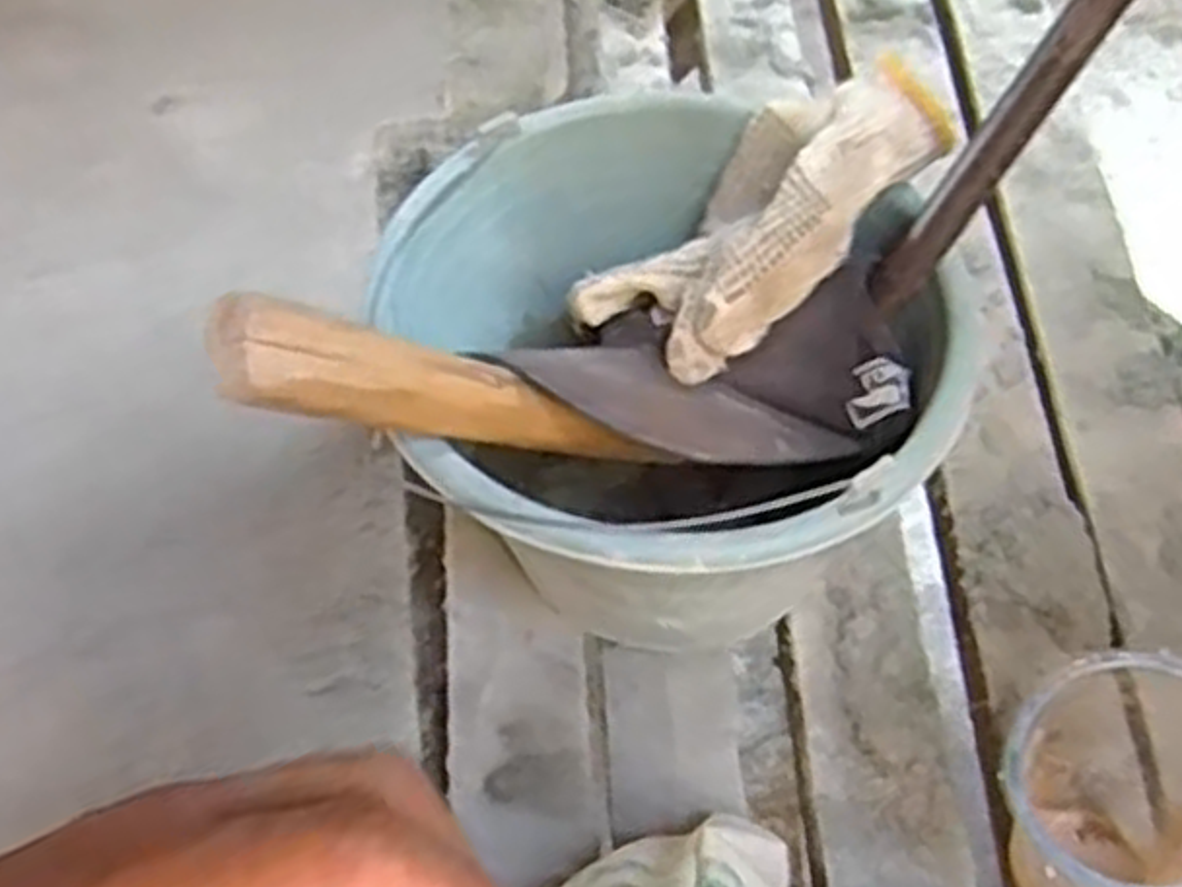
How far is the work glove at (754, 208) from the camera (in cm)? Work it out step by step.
Opposite edges: (597, 328), (884, 56)
Actual size ≈ 17.0 cm
Size in the image = √((884 − 597)² + (328 − 56)²) = 395 px
Focal length ≈ 1310 px
Depth = focal length × actual size / size in the image = 1310 × 17.0 / 395 = 56.4 cm
